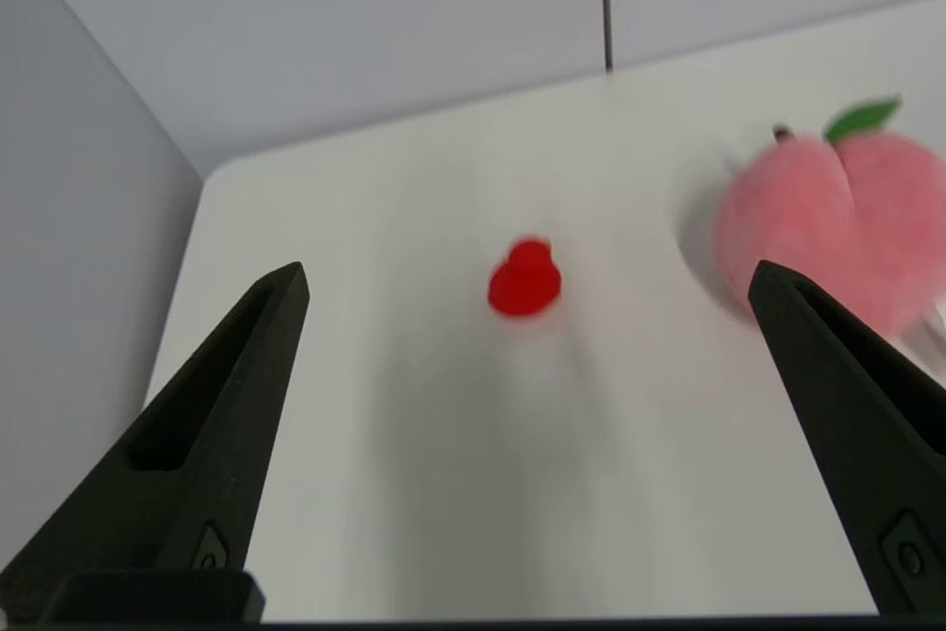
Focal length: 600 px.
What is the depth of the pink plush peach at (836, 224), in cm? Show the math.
Real size: about 11.2 cm
Edge pixels: (776, 145), (912, 323)
Apparent size = sqrt((912 - 776)^2 + (323 - 145)^2) = 224 px
Depth = focal length * real size / apparent size = 600 * 11.2 / 224 = 30.0 cm
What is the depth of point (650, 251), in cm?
39.5
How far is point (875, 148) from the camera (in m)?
0.298
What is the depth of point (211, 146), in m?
0.553
